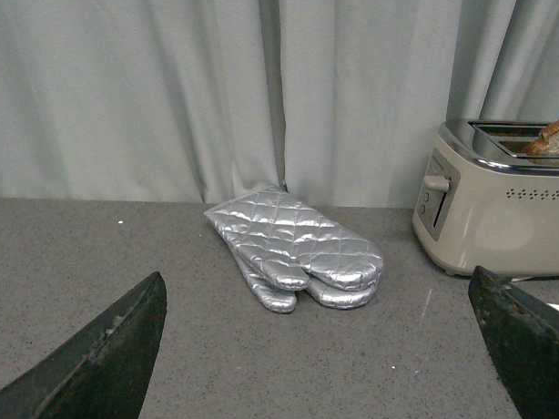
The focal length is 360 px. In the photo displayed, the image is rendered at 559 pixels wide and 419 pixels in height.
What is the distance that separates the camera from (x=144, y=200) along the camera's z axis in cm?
68.2

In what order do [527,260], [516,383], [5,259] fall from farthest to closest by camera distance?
[5,259] > [527,260] > [516,383]

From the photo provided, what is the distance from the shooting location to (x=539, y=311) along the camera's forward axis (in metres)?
0.077

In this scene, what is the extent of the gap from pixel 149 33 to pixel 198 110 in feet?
0.426

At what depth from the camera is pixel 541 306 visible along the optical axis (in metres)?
0.079

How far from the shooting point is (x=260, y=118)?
58.5cm

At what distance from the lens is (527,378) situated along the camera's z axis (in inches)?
3.06

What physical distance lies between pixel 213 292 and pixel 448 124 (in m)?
0.410

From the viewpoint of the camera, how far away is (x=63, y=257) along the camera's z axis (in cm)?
53.6

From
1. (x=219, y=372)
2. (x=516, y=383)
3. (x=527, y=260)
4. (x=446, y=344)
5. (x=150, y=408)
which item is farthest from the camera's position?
(x=527, y=260)

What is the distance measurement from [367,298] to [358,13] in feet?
1.278

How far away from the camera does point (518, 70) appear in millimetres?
551

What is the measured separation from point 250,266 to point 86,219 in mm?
331

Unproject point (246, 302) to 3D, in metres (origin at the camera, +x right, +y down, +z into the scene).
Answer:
(-0.043, 0.121, 0.471)

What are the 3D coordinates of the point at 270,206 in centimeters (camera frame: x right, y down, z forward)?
(-1.4, -0.5, 60.1)

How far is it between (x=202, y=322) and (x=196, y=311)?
0.020 meters

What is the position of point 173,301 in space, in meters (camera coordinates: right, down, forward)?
(-0.137, 0.119, 0.469)

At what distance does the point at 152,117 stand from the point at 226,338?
374mm

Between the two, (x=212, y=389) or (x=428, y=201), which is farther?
(x=428, y=201)

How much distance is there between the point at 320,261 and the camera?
484mm

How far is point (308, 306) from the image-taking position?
0.467 metres

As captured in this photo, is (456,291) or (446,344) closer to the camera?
(446,344)
